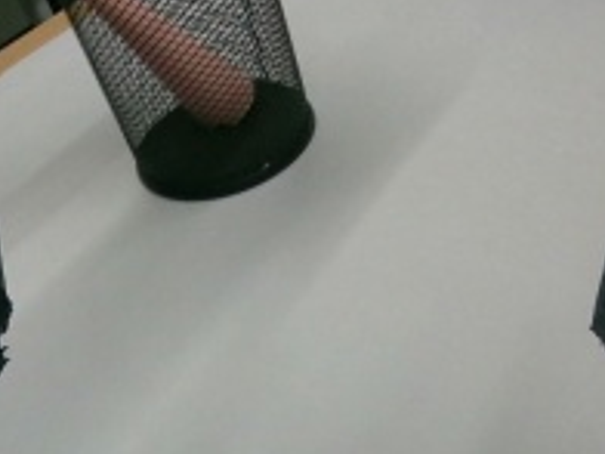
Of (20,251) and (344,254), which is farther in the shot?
(20,251)

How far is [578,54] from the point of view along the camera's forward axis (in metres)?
0.29

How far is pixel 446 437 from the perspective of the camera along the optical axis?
6.87 inches

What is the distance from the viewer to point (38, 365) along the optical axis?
0.23 metres

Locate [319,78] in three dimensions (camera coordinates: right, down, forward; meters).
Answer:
(0.007, -0.073, 0.333)

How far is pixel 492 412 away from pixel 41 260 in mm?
187

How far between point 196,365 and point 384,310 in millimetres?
62

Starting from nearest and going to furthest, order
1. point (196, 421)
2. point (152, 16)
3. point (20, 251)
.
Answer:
point (196, 421) → point (152, 16) → point (20, 251)

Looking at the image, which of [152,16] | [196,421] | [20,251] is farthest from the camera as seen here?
[20,251]

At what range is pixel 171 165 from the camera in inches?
10.76

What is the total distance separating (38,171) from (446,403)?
238 millimetres

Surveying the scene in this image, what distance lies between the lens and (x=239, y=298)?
9.01 inches

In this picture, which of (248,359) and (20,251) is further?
(20,251)

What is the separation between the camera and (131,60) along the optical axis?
0.787 feet

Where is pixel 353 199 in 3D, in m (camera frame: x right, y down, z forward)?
(0.018, -0.010, 0.256)

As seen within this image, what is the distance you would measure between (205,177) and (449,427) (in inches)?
5.63

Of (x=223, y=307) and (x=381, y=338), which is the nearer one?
(x=381, y=338)

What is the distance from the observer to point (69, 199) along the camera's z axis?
30.2cm

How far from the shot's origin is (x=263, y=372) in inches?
7.99

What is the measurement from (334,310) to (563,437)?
7.6cm

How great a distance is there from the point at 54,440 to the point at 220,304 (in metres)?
0.07

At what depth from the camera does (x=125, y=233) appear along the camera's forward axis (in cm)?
27.3

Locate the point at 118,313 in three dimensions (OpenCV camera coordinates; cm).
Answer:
(-6.7, 3.1, 23.7)
